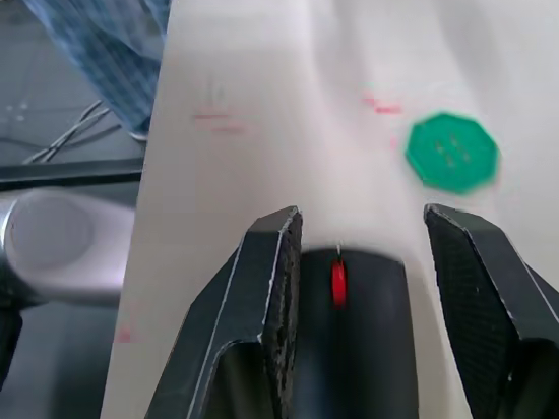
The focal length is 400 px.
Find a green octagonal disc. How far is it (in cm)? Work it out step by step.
Location: (452, 155)
Endpoints: (409, 142), (497, 164)
Size in the image = sqrt((497 - 409)^2 + (164 - 142)^2) = 91 px
Real size ≈ 4.7 cm
Distance = focal length * real size / size in the image = 400 * 4.7 / 91 = 20.7 cm
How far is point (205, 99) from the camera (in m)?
0.231
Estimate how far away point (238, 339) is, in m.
0.058
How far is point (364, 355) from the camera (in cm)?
14.8
